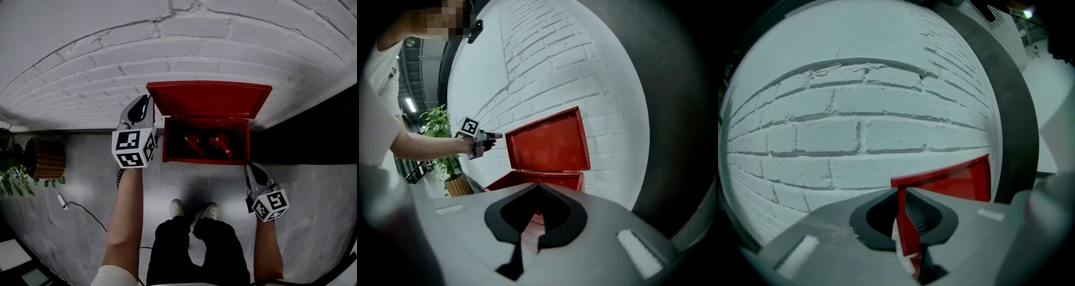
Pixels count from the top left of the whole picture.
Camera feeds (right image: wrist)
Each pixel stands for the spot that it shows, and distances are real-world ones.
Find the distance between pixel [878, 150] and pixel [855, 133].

47 mm

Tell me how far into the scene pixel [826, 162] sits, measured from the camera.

112 mm

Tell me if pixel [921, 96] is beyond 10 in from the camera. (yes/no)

No

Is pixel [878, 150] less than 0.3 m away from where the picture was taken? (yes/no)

Yes

